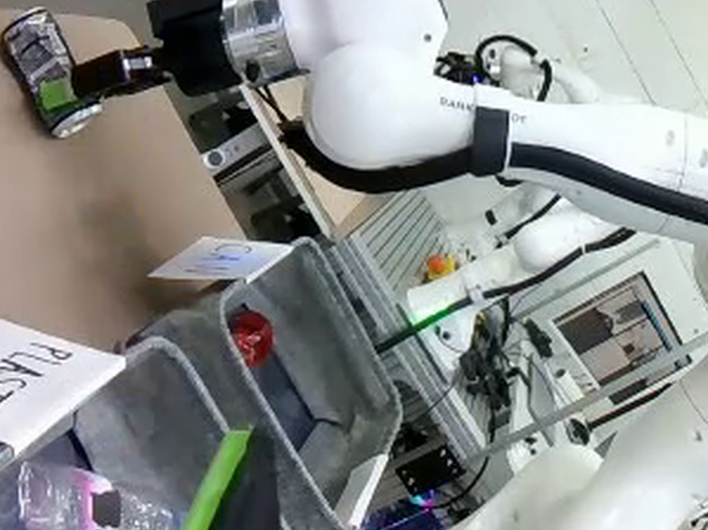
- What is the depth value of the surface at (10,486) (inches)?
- about 20.0 inches
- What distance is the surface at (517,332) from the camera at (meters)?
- about 2.751 meters
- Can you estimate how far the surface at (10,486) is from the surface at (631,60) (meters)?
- about 3.086 meters
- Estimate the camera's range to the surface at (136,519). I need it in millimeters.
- about 590 millimeters
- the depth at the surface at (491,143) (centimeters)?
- about 60.8 centimeters
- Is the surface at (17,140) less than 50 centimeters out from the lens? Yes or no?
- no
